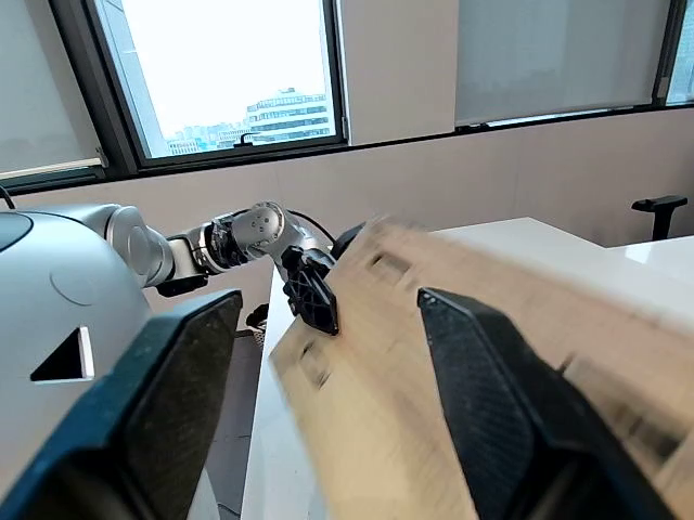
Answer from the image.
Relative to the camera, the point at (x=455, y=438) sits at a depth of 8.0 centimetres.
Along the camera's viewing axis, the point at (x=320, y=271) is 28.7 centimetres out.
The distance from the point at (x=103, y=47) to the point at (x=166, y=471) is 159.9 centimetres.
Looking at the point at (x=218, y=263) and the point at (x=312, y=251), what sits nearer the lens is the point at (x=312, y=251).
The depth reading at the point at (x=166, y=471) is 6.3 centimetres.
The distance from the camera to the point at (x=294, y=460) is 38.4 centimetres.
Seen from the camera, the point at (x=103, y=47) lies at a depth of 114.7 centimetres.
